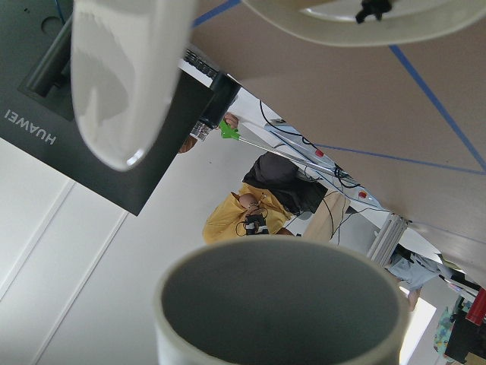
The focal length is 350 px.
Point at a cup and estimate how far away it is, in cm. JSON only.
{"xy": [259, 299], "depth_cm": 15.7}
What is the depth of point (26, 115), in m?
0.698
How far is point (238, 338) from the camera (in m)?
0.157
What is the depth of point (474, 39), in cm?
30.2
